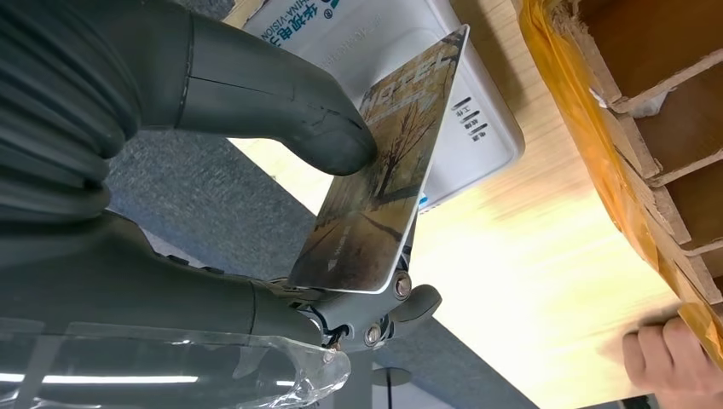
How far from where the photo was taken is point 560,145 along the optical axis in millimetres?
207

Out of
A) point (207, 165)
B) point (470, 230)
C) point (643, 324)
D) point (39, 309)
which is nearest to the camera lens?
point (39, 309)

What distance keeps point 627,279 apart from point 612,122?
25.2 cm

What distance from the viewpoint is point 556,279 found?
0.295 metres

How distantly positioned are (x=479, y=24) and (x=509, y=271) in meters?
0.191

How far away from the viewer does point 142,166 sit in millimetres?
1145

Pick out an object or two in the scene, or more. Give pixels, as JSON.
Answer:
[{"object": "card", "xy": [384, 188]}, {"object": "reader", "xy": [384, 35]}]

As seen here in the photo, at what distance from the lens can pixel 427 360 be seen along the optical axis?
2.151m

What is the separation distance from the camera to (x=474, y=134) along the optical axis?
0.548ft

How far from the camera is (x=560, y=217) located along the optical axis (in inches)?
9.73

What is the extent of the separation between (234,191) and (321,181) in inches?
42.39

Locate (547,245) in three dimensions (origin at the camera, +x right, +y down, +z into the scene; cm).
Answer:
(13.7, 2.7, 26.7)

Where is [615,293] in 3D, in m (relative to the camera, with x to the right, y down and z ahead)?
(0.218, 0.072, 0.311)

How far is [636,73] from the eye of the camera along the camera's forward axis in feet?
0.337

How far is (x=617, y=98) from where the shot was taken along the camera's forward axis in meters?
0.101

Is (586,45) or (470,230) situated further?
(470,230)

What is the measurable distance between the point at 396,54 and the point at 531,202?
134mm

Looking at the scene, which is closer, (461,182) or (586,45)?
(586,45)
